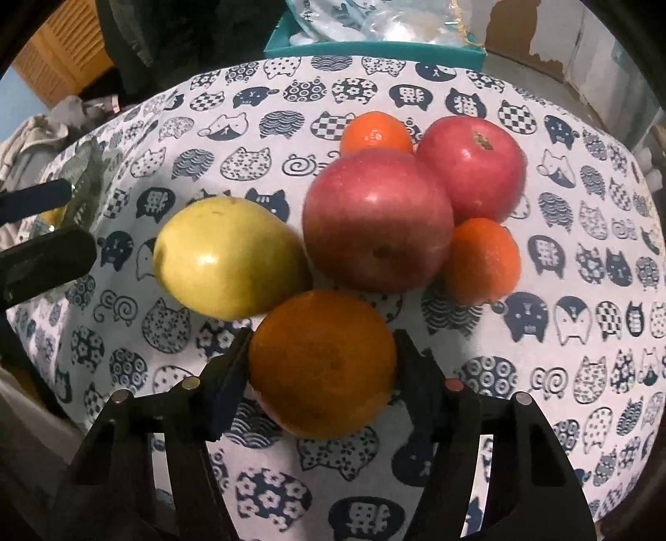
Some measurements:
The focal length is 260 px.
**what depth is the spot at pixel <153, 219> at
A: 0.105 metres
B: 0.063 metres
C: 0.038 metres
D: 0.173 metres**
D

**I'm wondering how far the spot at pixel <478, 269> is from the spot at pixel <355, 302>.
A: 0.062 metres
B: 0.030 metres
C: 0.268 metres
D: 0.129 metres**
A

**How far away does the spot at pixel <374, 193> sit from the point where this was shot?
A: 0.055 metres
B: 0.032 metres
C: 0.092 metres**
C

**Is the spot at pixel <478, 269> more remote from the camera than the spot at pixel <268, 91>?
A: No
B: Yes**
A

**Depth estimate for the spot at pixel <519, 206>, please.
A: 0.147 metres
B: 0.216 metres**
A

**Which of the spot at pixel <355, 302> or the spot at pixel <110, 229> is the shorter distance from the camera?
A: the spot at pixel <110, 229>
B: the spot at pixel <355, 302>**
B

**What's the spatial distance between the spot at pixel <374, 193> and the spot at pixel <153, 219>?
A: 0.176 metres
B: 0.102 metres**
A

